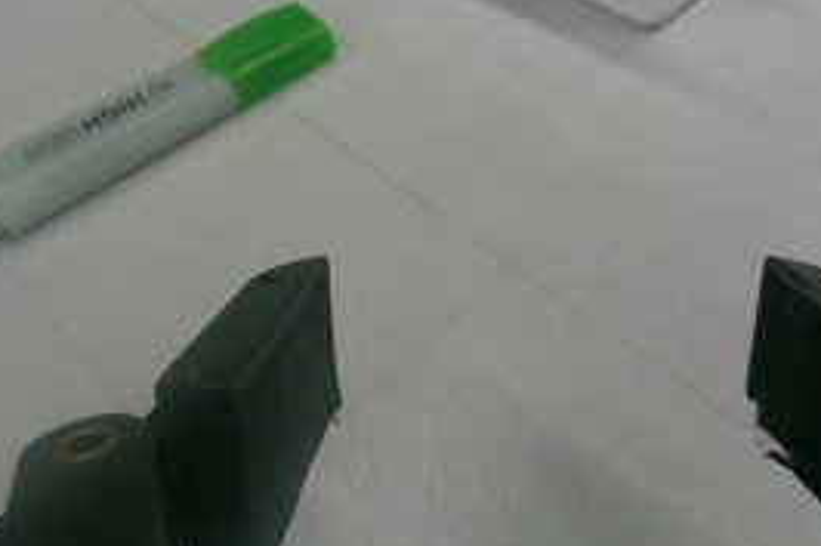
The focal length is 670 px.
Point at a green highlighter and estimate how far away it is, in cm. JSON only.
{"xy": [41, 174], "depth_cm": 18.8}
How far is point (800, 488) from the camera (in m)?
0.146
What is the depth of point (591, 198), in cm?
19.4
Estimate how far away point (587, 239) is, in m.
0.186
